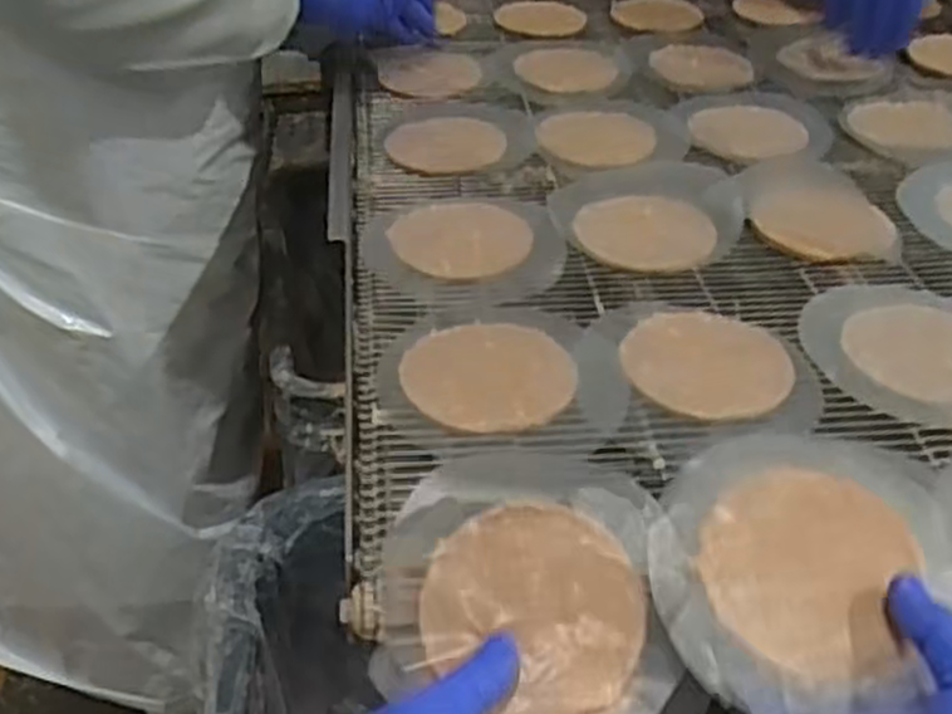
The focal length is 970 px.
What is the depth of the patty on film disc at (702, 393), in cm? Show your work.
Opposite edges: (580, 362), (821, 416)
Actual size ≈ 12.7 cm
Size in pixels = √((821 - 580)² + (416 - 362)²) = 247 px
Distance from the camera = focal length × actual size / size in pixels = 970 × 12.7 / 247 = 49.9 cm
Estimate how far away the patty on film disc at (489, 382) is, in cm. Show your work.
Opposite edges: (375, 383), (625, 380)
Actual size ≈ 12.7 cm
Size in pixels = √((625 - 375)² + (383 - 380)²) = 250 px
Distance from the camera = focal length × actual size / size in pixels = 970 × 12.7 / 250 = 49.3 cm
